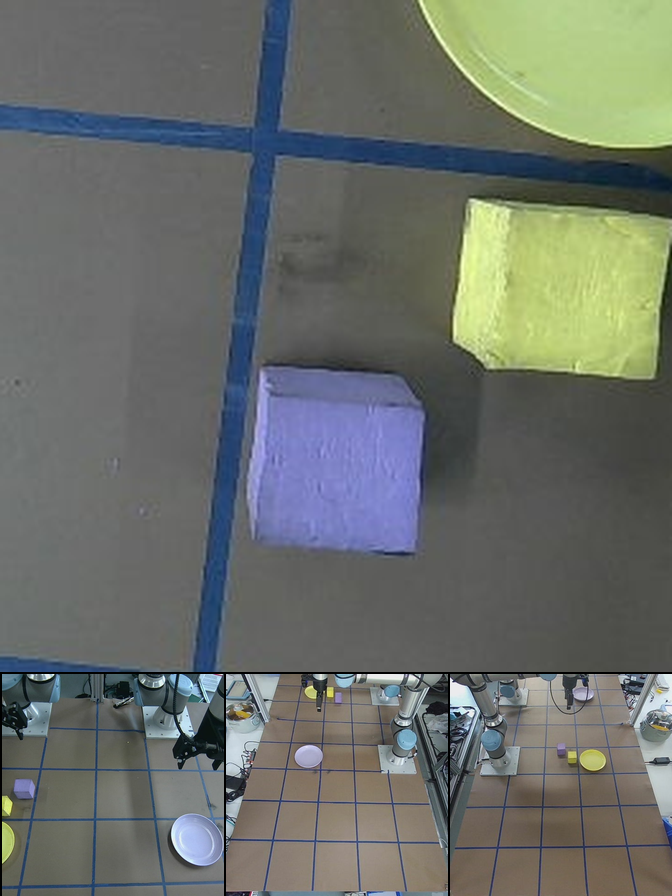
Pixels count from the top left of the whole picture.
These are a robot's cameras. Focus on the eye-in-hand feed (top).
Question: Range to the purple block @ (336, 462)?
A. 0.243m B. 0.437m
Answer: B

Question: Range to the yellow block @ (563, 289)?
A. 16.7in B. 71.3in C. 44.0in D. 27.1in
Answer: A

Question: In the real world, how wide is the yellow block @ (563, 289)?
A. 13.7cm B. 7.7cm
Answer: B

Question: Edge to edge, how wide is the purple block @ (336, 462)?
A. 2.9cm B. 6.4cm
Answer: B

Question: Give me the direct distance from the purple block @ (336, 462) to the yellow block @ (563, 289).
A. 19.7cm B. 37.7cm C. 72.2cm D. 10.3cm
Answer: D

